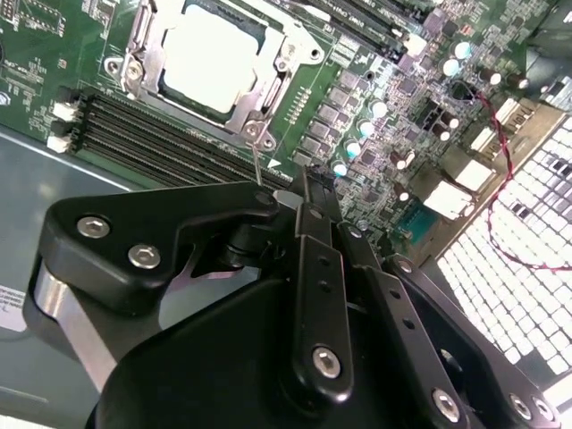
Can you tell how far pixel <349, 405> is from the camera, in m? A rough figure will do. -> 0.07m.
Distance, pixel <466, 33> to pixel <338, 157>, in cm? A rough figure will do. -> Estimated: 9cm.
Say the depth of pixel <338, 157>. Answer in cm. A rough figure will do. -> It's about 21cm away.
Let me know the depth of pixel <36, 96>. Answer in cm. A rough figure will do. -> That's 20cm.
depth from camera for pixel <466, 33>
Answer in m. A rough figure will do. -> About 0.18m.
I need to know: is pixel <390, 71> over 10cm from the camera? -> yes
